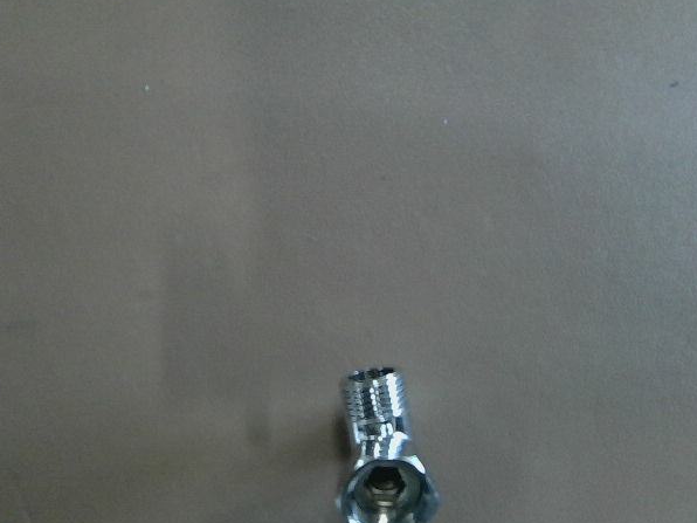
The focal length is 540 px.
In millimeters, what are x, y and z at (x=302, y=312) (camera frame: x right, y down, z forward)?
(-17, 19, 196)

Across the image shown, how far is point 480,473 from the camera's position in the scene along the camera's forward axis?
0.646 ft

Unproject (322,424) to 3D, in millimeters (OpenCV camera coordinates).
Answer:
(-10, 60, 198)

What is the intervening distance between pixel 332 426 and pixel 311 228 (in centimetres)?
7.3

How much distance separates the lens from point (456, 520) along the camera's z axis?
19.8 centimetres

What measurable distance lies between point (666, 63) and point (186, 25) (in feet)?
0.56

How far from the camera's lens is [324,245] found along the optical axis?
7.68 inches

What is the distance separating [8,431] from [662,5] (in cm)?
28.2

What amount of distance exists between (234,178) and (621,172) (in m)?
0.14

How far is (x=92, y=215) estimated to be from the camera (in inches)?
7.76

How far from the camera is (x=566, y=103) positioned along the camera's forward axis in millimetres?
190

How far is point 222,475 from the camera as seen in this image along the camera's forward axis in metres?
0.20

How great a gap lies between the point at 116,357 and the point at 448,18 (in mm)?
171

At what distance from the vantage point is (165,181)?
196mm

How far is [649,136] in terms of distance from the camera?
7.46 inches

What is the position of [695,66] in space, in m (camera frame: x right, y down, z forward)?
(0.122, -0.069, 0.188)

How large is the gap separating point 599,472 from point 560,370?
4.0 cm

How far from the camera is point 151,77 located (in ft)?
0.64
